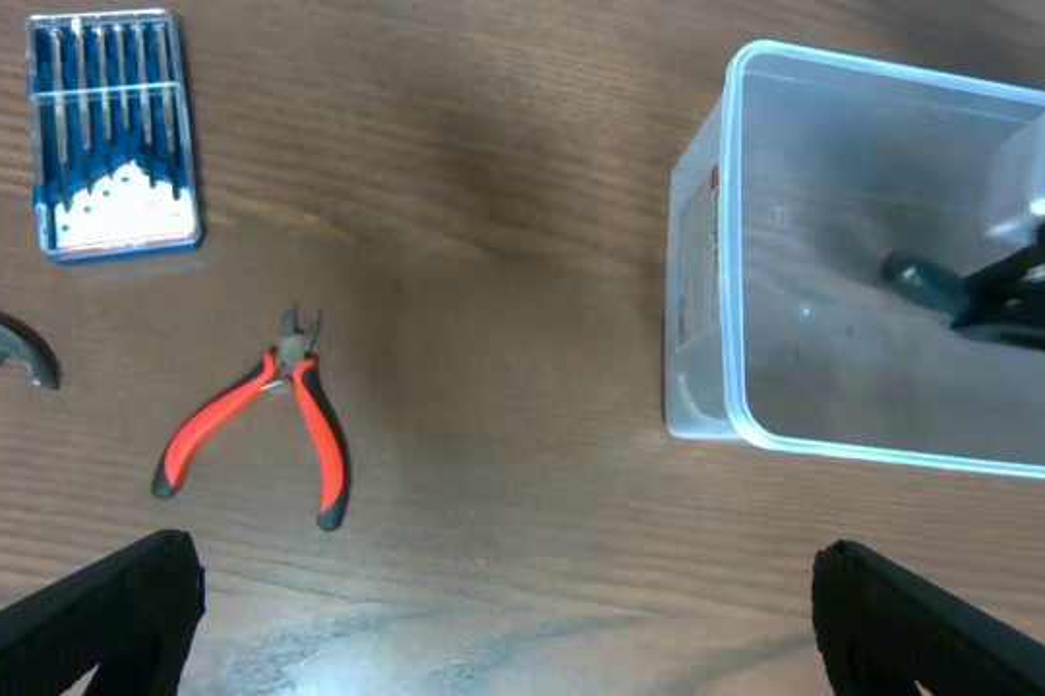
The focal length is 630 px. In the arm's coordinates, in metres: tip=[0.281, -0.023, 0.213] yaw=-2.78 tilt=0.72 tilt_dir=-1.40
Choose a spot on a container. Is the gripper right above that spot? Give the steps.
Container: at (835, 171)
Where the gripper would land: (430, 526)
Gap right in the image ≈ 0.227 m
Gap up in the image ≈ 0.204 m
Image right, in the arm's axes = (cos(yaw), sin(yaw)) = (cos(-2.78), sin(-2.78)) = (-0.935, -0.354)
Image up, in the arm's axes = (-sin(yaw), cos(yaw)) = (0.354, -0.935)
Move = gap right · image right + gap up · image up = 0.227 · (-0.935, -0.354) + 0.204 · (0.354, -0.935) = (-0.140, -0.271) m
New position = tip + move = (0.281, -0.023) + (-0.140, -0.271) = (0.141, -0.294) m
Length of the move = √((-0.140)² + (-0.271)²) = 0.305 m
Lined up (within 0.02 m)? 0.305 ≥ 0.02, so no
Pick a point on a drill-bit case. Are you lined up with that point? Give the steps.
Drill-bit case: at (107, 95)
Where the gripper would land: (430, 526)
Gap right in the image ≈ -0.175 m
Gap up in the image ≈ 0.213 m
Image right, in the arm's axes = (cos(yaw), sin(yaw)) = (cos(-2.78), sin(-2.78)) = (-0.935, -0.354)
Image up, in the arm's axes = (-sin(yaw), cos(yaw)) = (0.354, -0.935)
Move = gap right · image right + gap up · image up = -0.175 · (-0.935, -0.354) + 0.213 · (0.354, -0.935) = (0.239, -0.137) m
New position = tip + move = (0.281, -0.023) + (0.239, -0.137) = (0.520, -0.160) m
Length of the move = √(0.239² + (-0.137)²) = 0.275 m
Lined up (within 0.02 m)? 0.275 ≥ 0.02, so no
